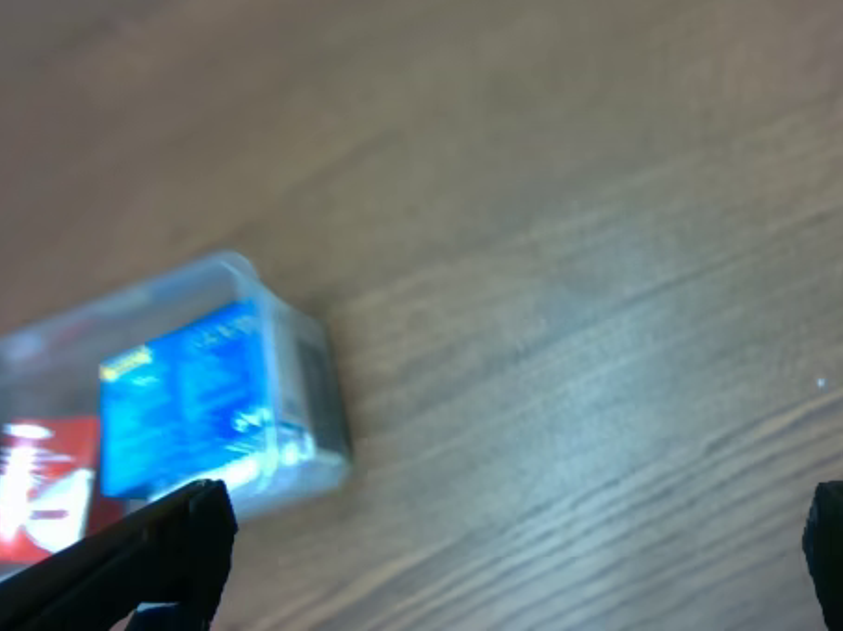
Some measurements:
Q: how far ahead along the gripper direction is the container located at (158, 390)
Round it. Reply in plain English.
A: The fingertips would draw even with the container located at (158, 390) after a forward move of 21 centimeters.
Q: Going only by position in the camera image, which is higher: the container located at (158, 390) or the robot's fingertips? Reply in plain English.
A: The container located at (158, 390) is higher in the camera image.
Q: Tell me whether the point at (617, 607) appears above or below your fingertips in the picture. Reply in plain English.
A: In the picture, the point at (617, 607) is below the fingertips.
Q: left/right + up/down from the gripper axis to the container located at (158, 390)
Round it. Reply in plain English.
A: To center the container located at (158, 390) on the tool axis, the gripper moves 20 centimeters to the left and 12 centimeters down.
